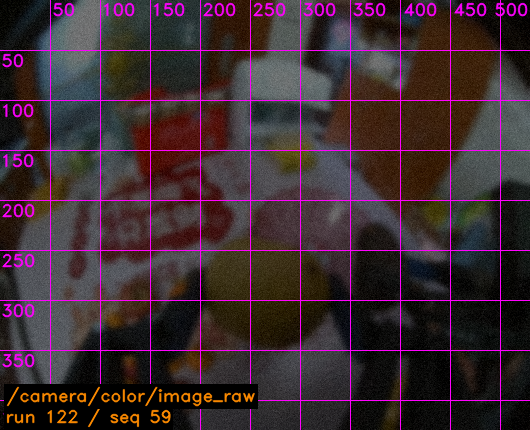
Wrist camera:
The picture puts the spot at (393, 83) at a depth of 1.256 m.
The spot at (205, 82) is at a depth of 0.534 m.
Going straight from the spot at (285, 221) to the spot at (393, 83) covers 1.936 m.
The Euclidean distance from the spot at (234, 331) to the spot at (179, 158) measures 0.529 m.
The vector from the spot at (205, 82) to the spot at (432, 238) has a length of 1.725 m.
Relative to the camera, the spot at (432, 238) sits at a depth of 1.171 m.
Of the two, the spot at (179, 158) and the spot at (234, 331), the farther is the spot at (179, 158).
